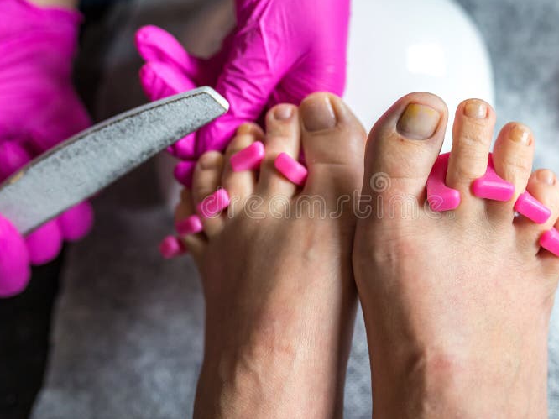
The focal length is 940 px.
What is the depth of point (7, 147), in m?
0.37
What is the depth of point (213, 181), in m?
0.36
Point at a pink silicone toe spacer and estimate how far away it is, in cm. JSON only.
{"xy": [440, 188], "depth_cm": 32.7}
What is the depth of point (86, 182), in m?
0.35
